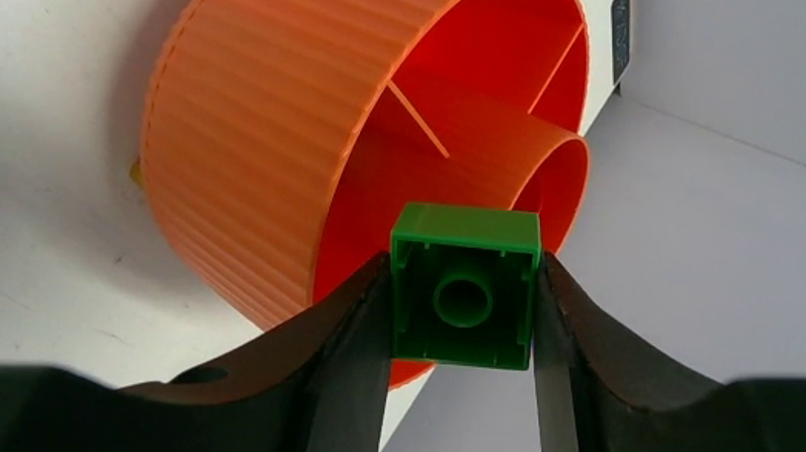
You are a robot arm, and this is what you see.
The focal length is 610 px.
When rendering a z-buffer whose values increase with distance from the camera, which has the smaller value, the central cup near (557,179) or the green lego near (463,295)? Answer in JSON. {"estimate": "the green lego"}
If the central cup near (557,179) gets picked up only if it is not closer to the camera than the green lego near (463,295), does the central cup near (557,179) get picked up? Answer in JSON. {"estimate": "yes"}
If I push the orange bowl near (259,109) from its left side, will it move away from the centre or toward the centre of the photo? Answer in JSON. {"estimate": "toward the centre"}
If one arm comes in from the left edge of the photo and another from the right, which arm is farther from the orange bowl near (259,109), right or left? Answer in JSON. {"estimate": "right"}
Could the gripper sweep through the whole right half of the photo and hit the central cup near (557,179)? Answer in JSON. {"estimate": "yes"}
